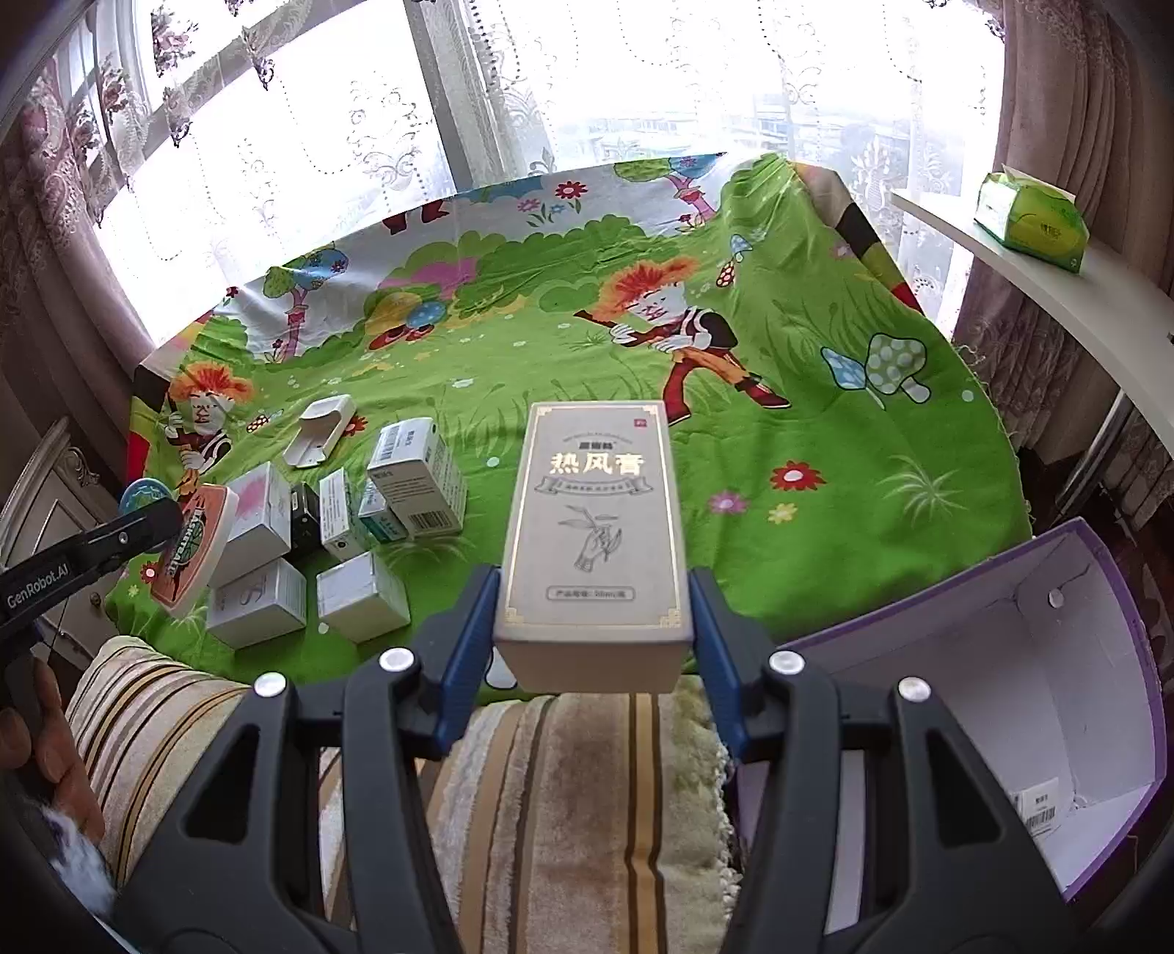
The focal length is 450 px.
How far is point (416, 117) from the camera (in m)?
0.497
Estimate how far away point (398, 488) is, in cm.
26.0
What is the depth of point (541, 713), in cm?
16.3
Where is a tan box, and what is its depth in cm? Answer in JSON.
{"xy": [593, 601], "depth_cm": 11.0}
